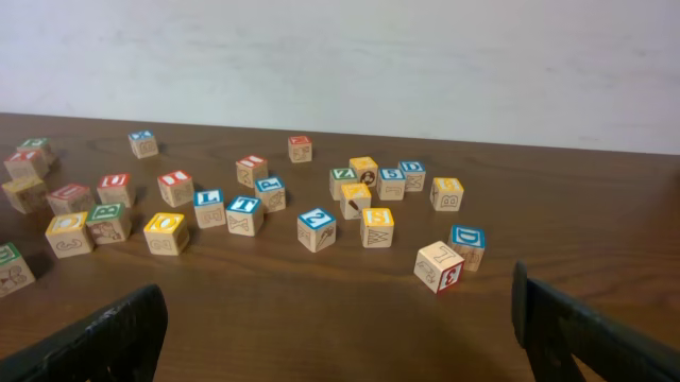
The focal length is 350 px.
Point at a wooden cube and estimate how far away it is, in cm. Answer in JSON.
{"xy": [438, 270], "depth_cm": 30.0}
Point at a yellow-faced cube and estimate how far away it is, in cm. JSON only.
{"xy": [71, 243], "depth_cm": 32.8}
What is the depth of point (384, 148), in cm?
57.2
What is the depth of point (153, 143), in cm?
51.6
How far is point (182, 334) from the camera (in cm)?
26.9
